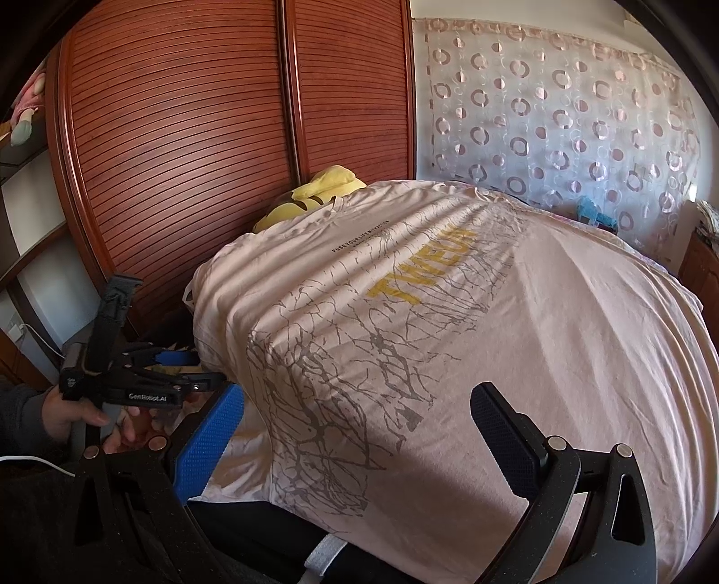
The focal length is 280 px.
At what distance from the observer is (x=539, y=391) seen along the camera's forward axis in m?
0.161

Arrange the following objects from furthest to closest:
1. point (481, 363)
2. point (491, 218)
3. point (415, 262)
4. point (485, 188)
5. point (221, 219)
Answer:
point (485, 188) → point (221, 219) → point (491, 218) → point (415, 262) → point (481, 363)

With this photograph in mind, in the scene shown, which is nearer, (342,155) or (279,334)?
(279,334)

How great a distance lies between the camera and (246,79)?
0.579 metres

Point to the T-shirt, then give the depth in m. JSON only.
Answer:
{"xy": [449, 337], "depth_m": 0.209}

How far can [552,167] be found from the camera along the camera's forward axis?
1.420m

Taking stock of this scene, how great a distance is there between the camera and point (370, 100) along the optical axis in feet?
3.018

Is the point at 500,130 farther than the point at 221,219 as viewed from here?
Yes

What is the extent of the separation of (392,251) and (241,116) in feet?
2.338

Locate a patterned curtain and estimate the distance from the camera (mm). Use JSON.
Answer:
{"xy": [562, 116], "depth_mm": 1152}

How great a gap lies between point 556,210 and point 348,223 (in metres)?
1.960

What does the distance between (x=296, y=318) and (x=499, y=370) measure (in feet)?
0.541

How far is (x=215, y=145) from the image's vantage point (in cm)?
62.9

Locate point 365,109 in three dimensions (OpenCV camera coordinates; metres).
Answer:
(0.031, -0.786, 0.918)

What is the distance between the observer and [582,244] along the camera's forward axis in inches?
13.15

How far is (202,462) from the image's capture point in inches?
2.72

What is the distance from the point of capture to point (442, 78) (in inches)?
60.76

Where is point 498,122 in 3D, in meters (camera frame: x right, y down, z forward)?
(1.013, -1.318, 1.502)

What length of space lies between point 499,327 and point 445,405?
0.092 m
